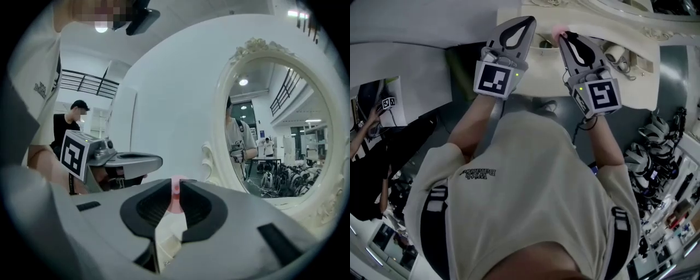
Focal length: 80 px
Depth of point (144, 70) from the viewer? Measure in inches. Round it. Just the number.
38
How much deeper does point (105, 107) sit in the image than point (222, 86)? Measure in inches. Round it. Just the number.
86
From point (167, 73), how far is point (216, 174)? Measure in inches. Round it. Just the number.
30
